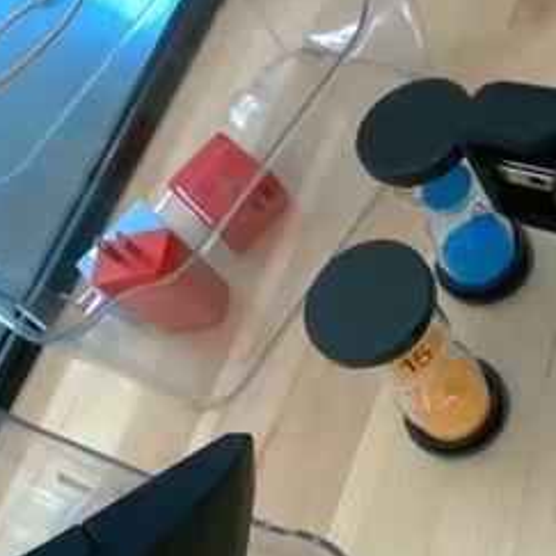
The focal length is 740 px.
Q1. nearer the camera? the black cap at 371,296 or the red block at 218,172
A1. That's the black cap.

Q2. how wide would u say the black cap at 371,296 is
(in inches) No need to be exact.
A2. 2in or so.

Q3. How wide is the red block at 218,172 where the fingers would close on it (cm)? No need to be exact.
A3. That'd be about 4cm.

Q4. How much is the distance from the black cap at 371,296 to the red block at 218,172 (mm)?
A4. approx 209mm

